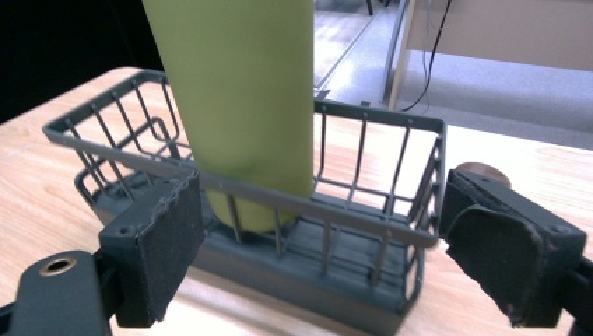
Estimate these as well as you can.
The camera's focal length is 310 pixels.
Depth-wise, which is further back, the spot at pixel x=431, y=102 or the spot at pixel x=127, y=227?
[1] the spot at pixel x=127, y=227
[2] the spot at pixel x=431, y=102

[2]

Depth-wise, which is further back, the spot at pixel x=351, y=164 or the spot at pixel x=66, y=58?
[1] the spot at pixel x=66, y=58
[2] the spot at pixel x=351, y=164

[1]

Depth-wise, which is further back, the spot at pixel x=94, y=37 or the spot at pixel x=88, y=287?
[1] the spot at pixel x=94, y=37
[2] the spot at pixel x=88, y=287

[1]

